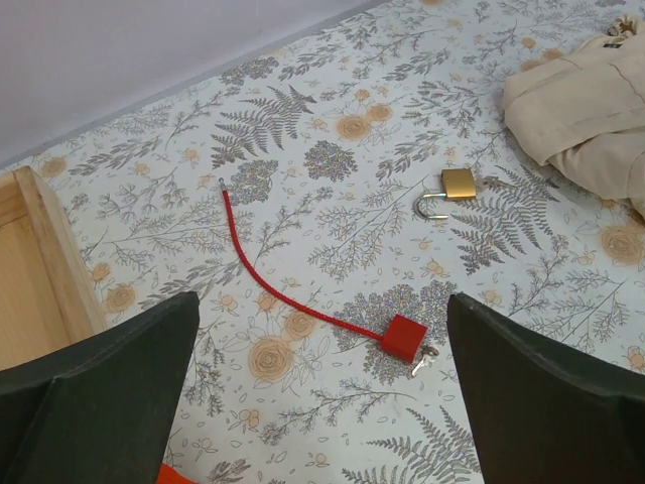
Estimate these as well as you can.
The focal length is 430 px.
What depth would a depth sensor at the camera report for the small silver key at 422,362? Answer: ~37.9 centimetres.
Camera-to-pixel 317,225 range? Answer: ~45.4 centimetres.
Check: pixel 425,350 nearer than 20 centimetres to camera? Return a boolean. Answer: False
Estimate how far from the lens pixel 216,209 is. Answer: ~46.9 centimetres.
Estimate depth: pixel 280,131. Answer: ~52.2 centimetres.
